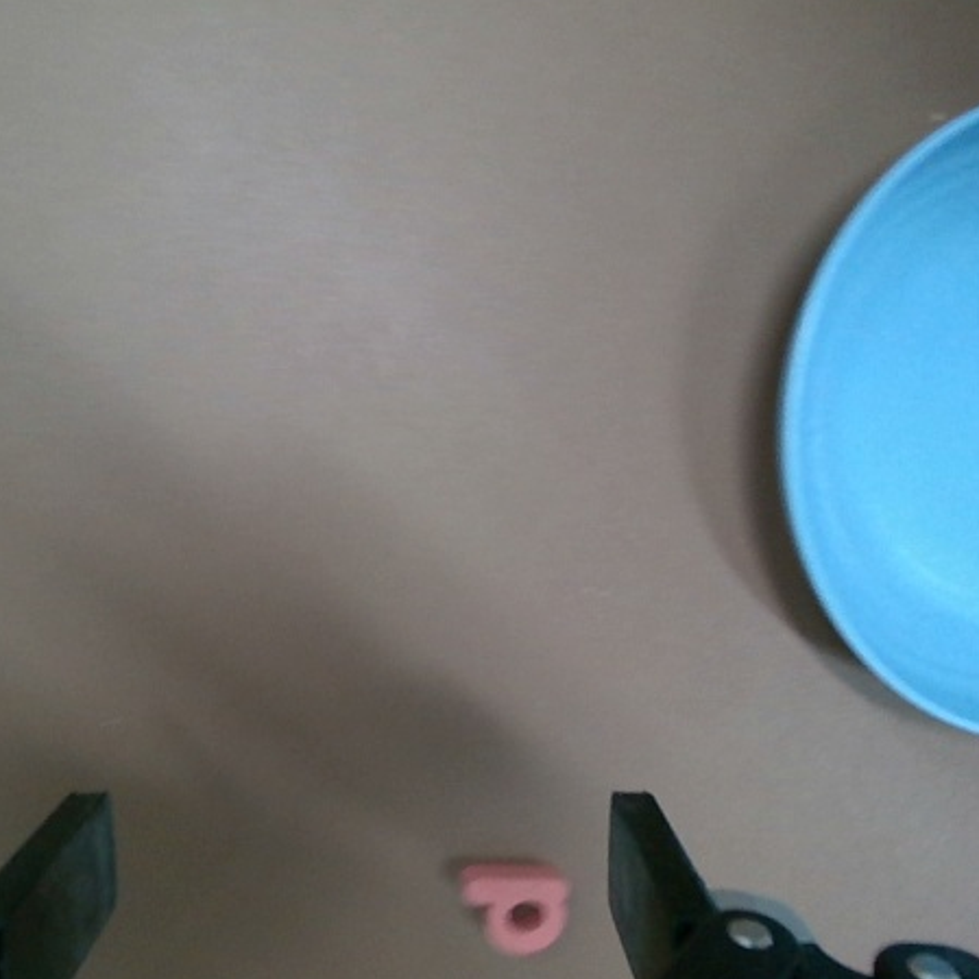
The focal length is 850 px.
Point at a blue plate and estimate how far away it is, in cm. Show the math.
Location: (945, 384)
Edges: (944, 129), (944, 718)
Size in pixels = 718 - 129 = 589 px
True size ≈ 17.1 cm
Distance = focal length · true size / size in pixels = 850 · 17.1 / 589 = 24.7 cm
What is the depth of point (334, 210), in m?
0.24
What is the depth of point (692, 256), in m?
0.25
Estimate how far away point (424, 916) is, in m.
0.26
